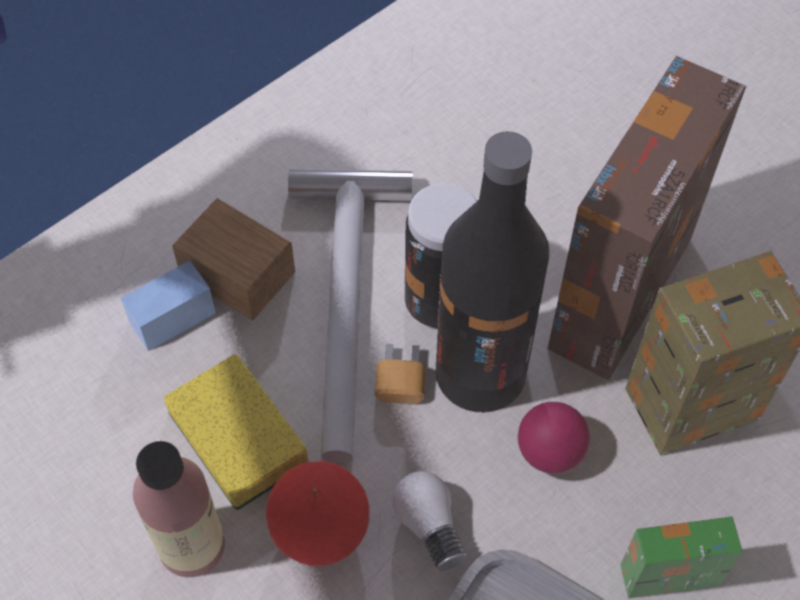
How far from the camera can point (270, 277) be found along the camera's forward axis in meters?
1.07

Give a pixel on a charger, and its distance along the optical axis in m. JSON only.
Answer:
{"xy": [400, 378], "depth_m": 1.032}

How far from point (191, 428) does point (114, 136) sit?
1.17 meters

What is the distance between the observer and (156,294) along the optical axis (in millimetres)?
1049

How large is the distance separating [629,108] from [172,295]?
468 millimetres

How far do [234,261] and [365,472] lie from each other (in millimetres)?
206

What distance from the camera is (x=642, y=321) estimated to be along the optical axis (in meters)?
1.08

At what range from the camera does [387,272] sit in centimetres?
110.9

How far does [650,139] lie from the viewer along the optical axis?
0.92 meters

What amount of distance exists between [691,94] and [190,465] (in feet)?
1.49

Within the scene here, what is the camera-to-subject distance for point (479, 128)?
1.19 m

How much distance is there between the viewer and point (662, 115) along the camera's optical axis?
93.2 cm

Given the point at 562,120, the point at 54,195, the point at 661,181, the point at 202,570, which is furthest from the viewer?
the point at 54,195

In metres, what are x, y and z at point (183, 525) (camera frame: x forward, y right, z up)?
(0.880, -0.150, -0.156)

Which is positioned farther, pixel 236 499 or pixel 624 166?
pixel 236 499

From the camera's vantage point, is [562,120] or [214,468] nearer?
[214,468]

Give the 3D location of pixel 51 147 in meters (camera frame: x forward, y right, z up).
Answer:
(2.060, -0.564, 0.247)

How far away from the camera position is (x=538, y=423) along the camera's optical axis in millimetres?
977
